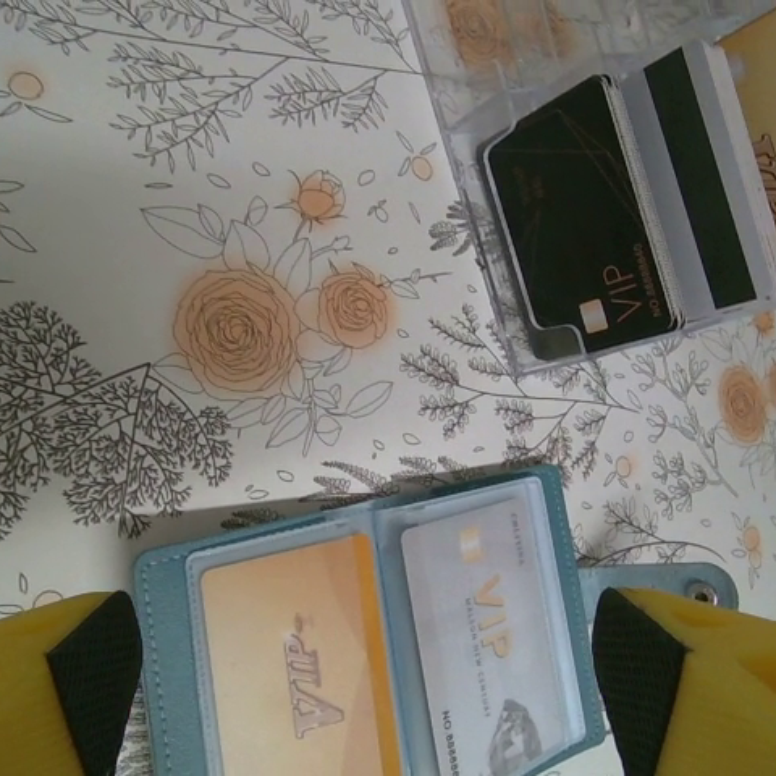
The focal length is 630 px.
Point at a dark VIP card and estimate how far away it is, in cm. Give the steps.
Pixel: (558, 170)
Opposite edges: (544, 107), (611, 346)
Span in the image = √((611 - 544)² + (346 - 107)²) = 248 px
Physical span ≈ 8.8 cm
Depth = focal length × physical span / span in the image = 630 × 8.8 / 248 = 22.4 cm
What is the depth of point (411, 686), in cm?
19.2
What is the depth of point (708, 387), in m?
0.30
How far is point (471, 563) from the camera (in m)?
0.21
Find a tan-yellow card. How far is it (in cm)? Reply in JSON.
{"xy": [291, 618], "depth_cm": 17.6}
